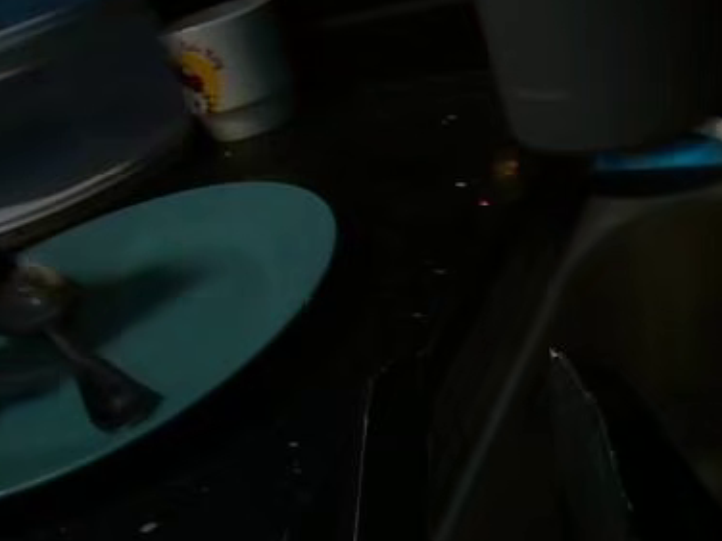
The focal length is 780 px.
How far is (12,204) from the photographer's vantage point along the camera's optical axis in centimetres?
52.9

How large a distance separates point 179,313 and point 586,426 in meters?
0.272

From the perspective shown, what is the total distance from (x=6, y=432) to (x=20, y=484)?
0.049 metres

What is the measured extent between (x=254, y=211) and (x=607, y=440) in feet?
1.078

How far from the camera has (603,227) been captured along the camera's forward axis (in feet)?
1.216

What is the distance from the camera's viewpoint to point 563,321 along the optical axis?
33.6 centimetres

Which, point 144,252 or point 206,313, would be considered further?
point 144,252

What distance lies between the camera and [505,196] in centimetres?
35.4

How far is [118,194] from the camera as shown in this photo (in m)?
0.537

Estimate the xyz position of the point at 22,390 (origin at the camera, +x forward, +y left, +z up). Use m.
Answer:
(0.313, 0.131, -0.046)

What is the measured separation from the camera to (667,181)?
1.235 feet

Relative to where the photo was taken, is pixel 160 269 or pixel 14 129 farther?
pixel 14 129

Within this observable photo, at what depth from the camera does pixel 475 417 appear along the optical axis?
0.896 feet

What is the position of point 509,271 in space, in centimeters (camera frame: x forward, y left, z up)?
(32.0, -6.3, 0.0)

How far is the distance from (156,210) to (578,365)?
1.192ft

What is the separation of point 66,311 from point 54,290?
1.1cm

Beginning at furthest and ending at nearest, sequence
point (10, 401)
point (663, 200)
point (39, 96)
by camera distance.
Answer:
point (39, 96), point (663, 200), point (10, 401)

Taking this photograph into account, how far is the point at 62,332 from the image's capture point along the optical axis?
333 millimetres

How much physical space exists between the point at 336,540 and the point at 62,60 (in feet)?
1.650

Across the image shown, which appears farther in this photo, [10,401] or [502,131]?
[502,131]

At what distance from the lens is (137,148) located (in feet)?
1.793

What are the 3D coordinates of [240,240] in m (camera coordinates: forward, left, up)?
(0.382, 0.058, 0.015)

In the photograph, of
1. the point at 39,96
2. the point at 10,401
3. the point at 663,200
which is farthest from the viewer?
the point at 39,96
